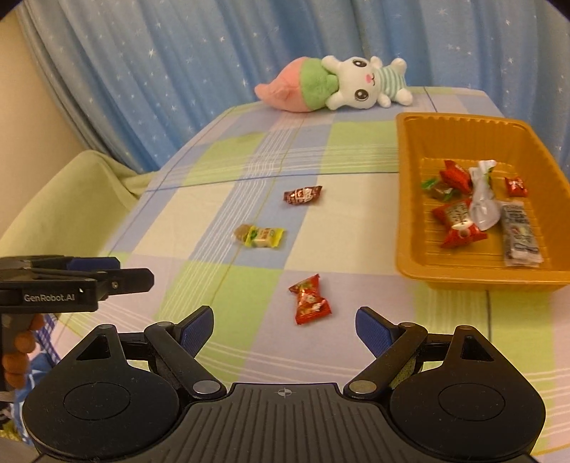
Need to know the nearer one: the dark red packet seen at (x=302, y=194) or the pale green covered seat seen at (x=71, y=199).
the dark red packet
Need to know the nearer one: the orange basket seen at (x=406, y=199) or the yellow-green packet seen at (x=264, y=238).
the orange basket
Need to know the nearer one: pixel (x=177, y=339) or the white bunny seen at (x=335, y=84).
pixel (x=177, y=339)
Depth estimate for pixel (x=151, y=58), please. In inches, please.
about 28.3 in
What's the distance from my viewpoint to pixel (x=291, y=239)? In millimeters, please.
about 324 mm
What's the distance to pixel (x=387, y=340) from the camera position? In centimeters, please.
about 9.3 cm
